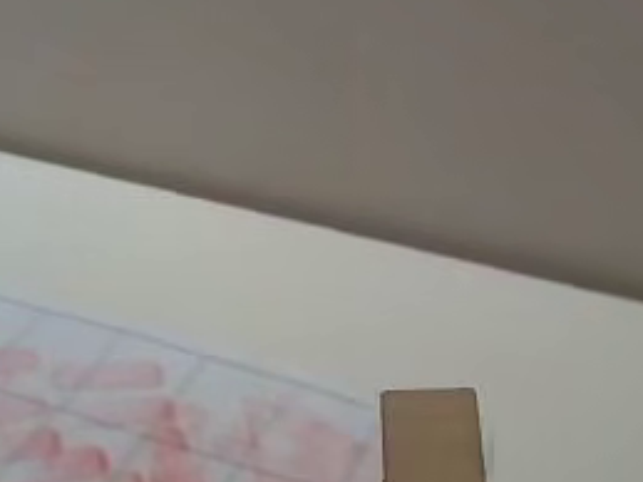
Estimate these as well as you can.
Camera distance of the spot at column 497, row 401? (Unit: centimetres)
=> 31.3 centimetres.
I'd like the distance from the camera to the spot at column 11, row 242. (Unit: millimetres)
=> 387 millimetres.
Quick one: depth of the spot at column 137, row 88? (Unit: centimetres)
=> 40.9 centimetres.
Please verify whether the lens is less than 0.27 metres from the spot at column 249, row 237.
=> Nope.
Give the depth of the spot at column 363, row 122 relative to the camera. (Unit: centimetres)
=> 37.1 centimetres.
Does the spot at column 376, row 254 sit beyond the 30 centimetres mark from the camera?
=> Yep.
